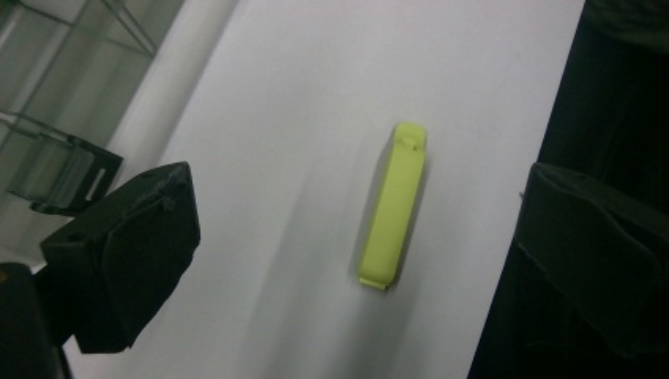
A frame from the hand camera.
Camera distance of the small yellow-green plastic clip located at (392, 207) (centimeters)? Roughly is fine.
13 centimeters
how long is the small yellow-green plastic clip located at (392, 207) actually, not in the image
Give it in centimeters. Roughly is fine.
7 centimeters
